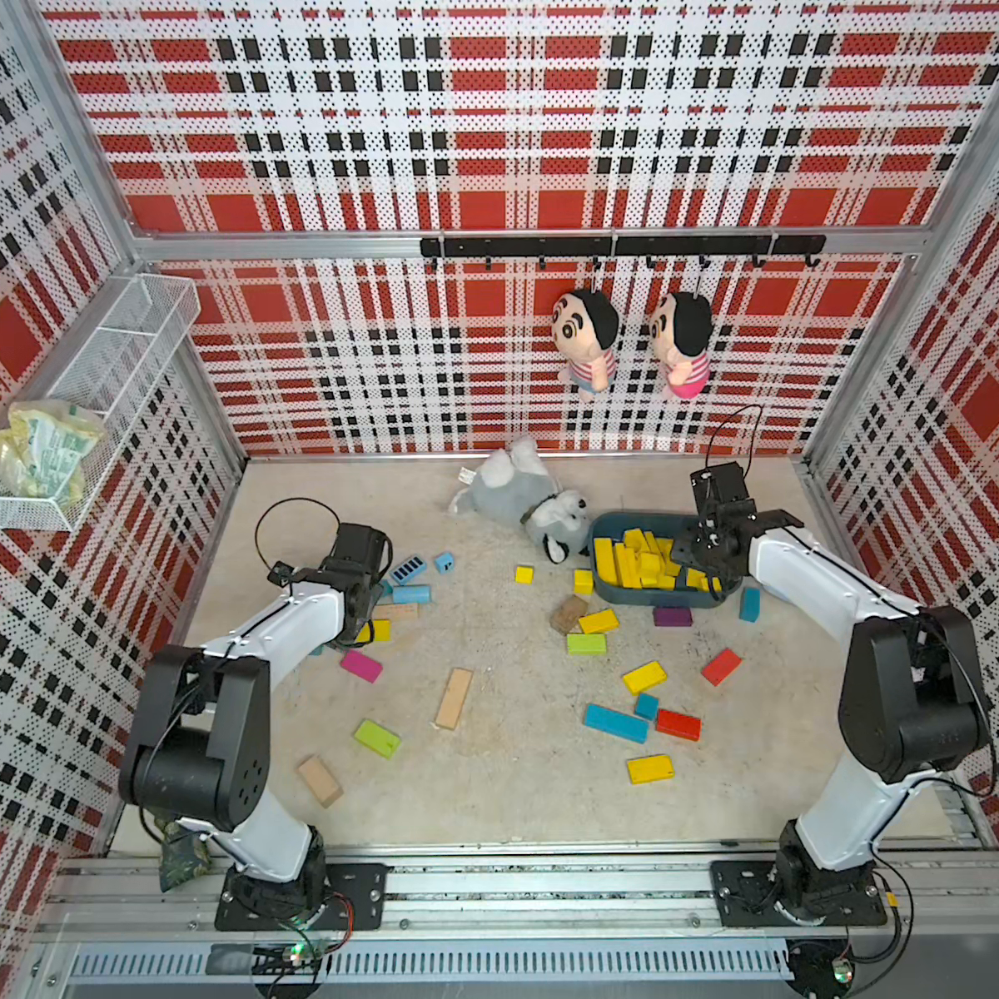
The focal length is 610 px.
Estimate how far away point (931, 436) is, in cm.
94.6
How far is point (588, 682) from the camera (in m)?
0.933
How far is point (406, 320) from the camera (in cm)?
104.2
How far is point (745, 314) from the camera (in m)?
1.041
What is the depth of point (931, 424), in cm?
95.2
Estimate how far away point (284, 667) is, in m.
0.556
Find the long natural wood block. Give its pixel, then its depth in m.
(449, 715), 0.892 m
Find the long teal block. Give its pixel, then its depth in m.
(606, 719), 0.892 m
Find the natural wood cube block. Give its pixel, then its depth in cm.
(319, 777), 82.5 cm
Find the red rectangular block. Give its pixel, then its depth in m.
(686, 728), 0.886 m
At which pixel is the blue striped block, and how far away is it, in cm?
(410, 566), 105.4 cm
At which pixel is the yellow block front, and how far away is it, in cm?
(653, 767), 84.6 cm
